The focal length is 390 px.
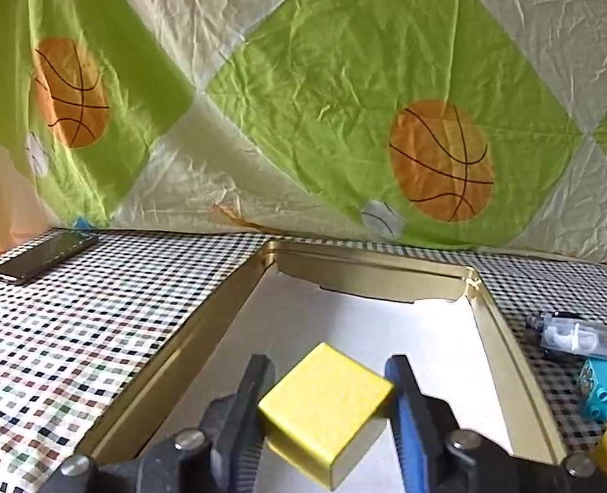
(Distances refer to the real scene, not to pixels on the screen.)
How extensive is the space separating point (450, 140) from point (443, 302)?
0.23 metres

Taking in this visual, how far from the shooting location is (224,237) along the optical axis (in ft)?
1.73

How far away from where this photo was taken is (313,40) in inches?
16.64

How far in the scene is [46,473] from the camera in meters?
0.14

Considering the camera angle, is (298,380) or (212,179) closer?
(298,380)

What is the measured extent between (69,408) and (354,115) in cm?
42.0

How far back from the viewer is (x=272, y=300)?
1.075ft

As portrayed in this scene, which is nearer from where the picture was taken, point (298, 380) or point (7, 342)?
point (298, 380)

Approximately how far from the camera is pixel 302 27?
0.42 metres

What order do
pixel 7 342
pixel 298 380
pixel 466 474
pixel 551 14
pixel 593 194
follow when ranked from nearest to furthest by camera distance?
pixel 466 474, pixel 298 380, pixel 7 342, pixel 551 14, pixel 593 194

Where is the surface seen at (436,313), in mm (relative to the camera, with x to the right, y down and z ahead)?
(120, 60, 333)

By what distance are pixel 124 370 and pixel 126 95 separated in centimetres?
36.7

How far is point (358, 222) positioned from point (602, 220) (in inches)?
15.88

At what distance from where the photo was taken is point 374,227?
0.52 metres

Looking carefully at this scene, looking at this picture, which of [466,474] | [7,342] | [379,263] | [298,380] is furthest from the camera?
[379,263]

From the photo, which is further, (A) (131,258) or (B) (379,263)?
(A) (131,258)

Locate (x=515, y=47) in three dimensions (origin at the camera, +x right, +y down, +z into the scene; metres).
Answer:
(0.279, -0.273, 0.417)

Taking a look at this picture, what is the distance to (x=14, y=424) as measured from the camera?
16.7 centimetres

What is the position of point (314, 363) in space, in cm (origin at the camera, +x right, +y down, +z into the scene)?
(0.3, 3.1, 10.0)

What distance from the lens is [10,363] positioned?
0.718 feet

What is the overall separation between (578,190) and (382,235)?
1.033 ft

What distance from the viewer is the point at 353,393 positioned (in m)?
0.09

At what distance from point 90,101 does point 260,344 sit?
16.11 inches
